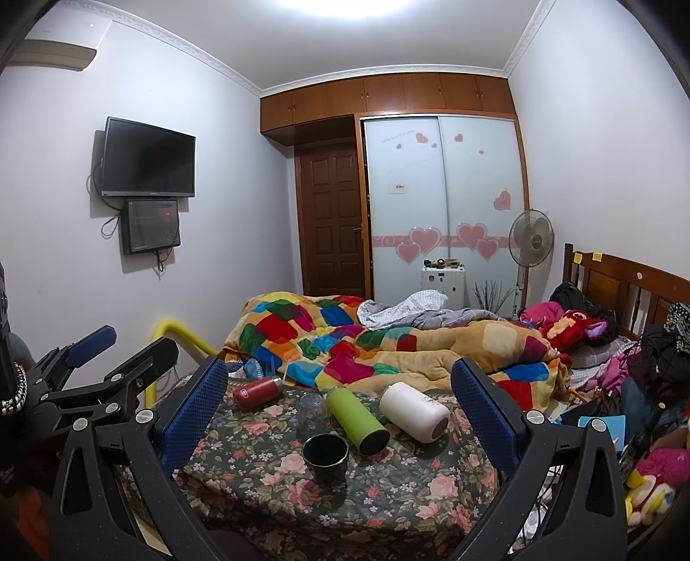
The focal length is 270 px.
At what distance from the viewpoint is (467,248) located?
2.141 m

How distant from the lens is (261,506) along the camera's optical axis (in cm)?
32.1

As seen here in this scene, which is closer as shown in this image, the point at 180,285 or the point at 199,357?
the point at 180,285

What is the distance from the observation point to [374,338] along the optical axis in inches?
42.01

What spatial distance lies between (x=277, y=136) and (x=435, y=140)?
168.1cm

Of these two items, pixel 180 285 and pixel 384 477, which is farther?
pixel 180 285

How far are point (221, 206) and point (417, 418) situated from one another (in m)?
2.030

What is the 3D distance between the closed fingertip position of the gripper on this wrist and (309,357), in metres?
0.945

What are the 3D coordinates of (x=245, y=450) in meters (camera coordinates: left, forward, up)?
(0.186, 0.445, -0.336)

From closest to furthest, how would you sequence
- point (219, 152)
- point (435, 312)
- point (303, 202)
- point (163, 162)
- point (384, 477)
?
1. point (384, 477)
2. point (435, 312)
3. point (163, 162)
4. point (219, 152)
5. point (303, 202)

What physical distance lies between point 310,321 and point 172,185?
1171mm

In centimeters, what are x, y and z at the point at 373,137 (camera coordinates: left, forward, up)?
(-34.0, 217.0, 136.1)

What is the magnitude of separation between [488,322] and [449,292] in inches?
46.23

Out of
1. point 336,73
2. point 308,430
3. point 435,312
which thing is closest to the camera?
point 308,430

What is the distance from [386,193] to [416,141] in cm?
57.5

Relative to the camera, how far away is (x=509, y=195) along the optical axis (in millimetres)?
1920

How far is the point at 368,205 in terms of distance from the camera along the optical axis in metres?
2.310

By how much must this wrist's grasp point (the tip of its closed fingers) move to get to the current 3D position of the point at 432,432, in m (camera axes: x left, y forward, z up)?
(-0.171, 0.275, -0.226)

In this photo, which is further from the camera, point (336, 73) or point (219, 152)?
point (336, 73)

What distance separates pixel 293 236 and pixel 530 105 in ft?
9.681

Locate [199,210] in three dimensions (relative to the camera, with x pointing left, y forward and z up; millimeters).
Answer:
(981, 1677, 538)

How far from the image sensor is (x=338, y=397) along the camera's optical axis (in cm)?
53.1

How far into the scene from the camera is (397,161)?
2164mm

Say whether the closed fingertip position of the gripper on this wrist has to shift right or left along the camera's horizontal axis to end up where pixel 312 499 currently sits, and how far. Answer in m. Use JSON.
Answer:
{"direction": "left", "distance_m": 0.042}

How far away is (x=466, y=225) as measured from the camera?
6.904 feet

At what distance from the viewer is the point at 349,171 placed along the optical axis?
2879 mm

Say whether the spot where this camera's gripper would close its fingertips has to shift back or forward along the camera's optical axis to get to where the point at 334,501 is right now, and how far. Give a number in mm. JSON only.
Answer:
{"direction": "forward", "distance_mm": 200}
